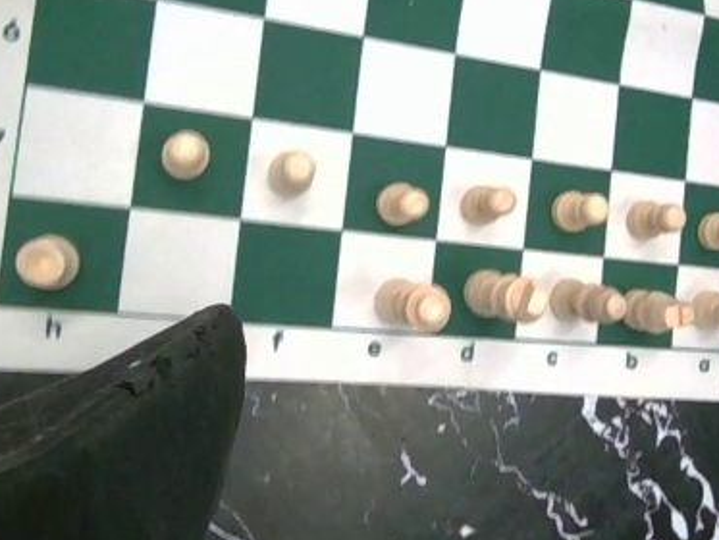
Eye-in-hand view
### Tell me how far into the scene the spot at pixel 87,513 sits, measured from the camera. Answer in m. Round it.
That's 0.10 metres.

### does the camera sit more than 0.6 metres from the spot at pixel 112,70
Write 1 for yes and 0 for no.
0

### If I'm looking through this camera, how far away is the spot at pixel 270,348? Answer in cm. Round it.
31 centimetres.

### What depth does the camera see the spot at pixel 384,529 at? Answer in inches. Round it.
The spot at pixel 384,529 sits about 13 inches away.

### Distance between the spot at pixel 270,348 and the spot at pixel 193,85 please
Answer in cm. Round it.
Roughly 10 centimetres.

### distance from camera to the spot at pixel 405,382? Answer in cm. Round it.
It's roughly 33 centimetres from the lens.

